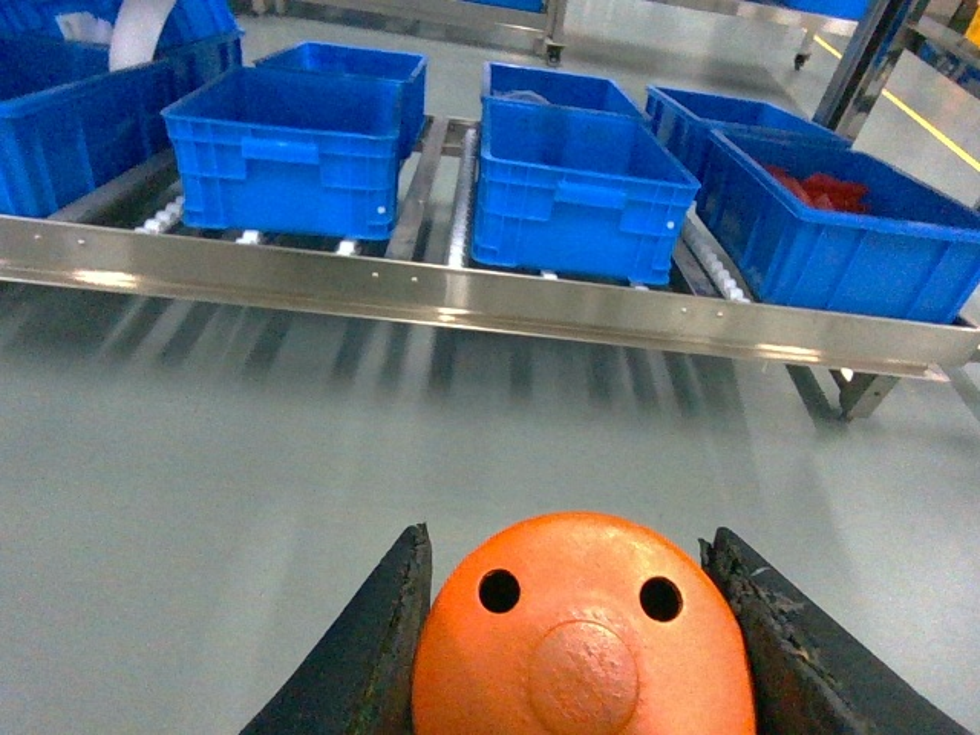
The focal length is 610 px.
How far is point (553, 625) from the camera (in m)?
0.074
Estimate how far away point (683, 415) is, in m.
1.263
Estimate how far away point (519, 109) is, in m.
1.213
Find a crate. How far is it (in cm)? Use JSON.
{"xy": [584, 195], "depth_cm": 89.1}
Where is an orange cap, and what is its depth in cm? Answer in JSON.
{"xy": [576, 627], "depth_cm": 7.3}
